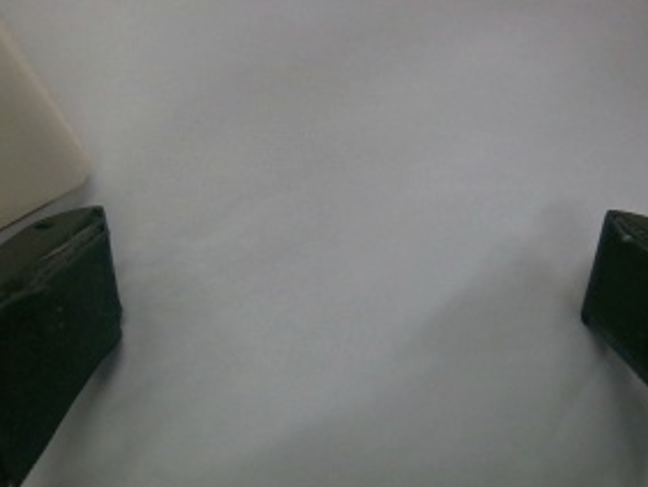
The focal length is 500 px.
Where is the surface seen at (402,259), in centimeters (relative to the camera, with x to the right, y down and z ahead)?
(1.6, 0.3, 10.2)

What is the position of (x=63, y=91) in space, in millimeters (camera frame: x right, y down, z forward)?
(-61, -35, 115)

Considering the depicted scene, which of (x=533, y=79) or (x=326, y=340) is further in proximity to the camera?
(x=533, y=79)

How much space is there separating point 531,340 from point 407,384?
0.086 ft

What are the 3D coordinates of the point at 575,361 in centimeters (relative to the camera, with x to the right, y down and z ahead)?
(4.8, 2.3, 9.6)

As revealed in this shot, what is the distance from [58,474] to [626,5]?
0.173 metres

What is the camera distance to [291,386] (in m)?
0.091

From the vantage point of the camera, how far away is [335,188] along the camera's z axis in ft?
0.356

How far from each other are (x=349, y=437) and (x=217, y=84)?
0.083m

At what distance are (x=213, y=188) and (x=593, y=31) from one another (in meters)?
0.108

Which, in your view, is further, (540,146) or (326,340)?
(540,146)

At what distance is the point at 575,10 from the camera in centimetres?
13.5

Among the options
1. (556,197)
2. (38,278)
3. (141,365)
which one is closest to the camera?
(38,278)

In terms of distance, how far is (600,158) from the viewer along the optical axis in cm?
11.6

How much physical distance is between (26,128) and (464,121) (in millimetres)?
91

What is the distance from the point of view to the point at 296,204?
4.18 inches

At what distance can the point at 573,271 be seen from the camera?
4.08 inches

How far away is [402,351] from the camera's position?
95 millimetres

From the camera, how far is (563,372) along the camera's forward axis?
0.311 ft

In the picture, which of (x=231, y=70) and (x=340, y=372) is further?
(x=231, y=70)

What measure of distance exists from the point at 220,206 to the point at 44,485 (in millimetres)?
58

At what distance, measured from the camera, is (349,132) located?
115 mm

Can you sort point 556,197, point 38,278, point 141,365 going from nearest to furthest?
point 38,278
point 141,365
point 556,197
